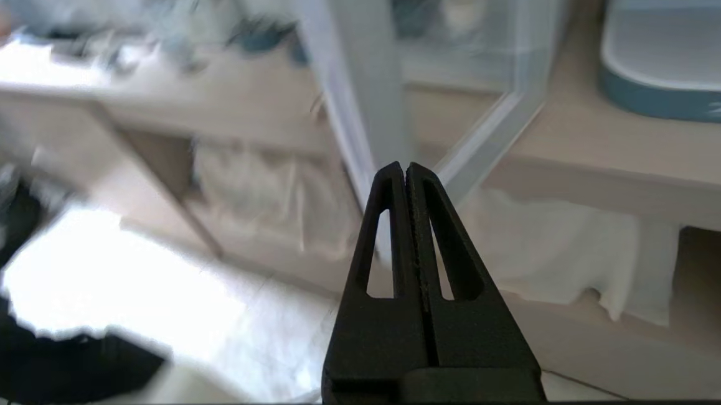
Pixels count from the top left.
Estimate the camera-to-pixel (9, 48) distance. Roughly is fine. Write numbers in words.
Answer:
One hundred sixty-one centimetres
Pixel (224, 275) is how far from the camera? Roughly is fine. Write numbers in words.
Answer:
One hundred seventy-eight centimetres
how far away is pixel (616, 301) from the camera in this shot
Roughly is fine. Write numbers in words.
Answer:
Eighty-five centimetres
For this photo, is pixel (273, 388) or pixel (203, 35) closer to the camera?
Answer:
Pixel (203, 35)
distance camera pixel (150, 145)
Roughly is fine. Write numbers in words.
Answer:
One hundred forty centimetres
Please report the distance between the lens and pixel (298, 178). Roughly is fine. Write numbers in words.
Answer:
One hundred nineteen centimetres
